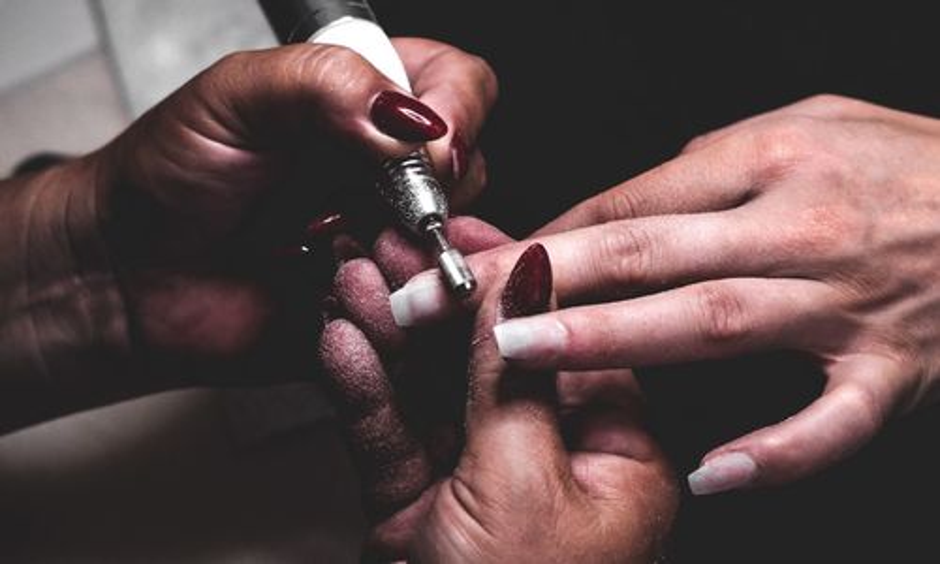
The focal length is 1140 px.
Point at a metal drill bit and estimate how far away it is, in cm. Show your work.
Position in the image: (452, 262)
Opposite edges: (431, 220), (469, 294)
Span in the image = √((469 - 431)² + (294 - 220)²) = 83 px
Physical span ≈ 1.8 cm
Distance = focal length · physical span / span in the image = 1140 · 1.8 / 83 = 24.7 cm
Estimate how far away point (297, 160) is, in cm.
31.3
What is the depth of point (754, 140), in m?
0.301
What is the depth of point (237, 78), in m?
0.286
